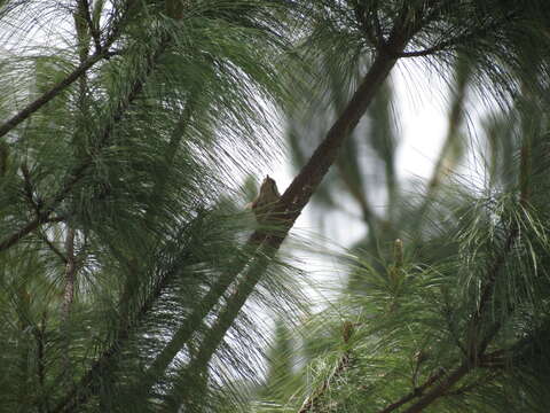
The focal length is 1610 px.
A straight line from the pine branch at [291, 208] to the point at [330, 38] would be 34cm long.
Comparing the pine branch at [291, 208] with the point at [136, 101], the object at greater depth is the pine branch at [291, 208].
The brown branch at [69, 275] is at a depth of 277cm.
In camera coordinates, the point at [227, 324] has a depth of 280cm.
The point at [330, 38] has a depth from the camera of 318cm.
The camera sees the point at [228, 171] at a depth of 279cm.
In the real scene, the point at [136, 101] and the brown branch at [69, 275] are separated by 33cm, point to point.
